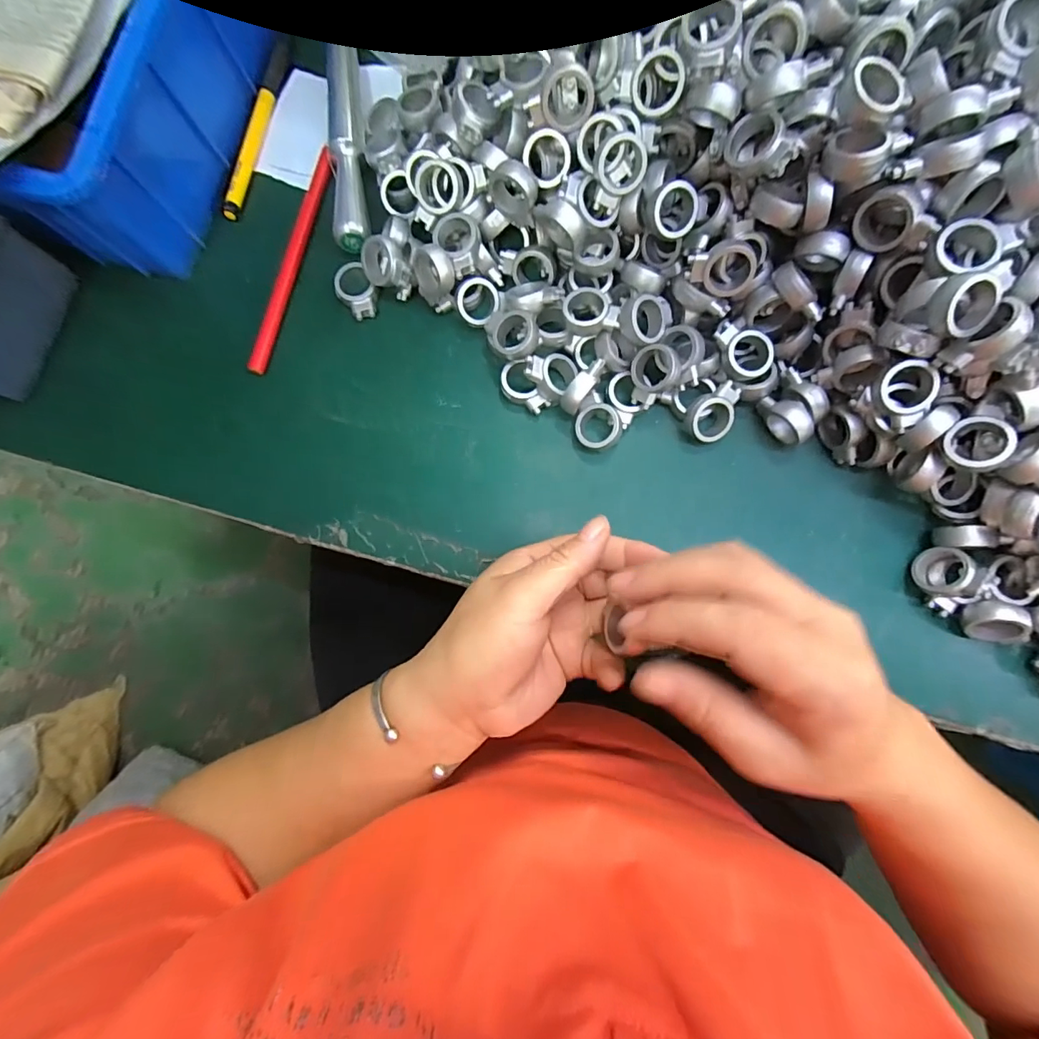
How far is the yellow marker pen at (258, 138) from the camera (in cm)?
31.5
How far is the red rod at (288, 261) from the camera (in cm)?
30.0
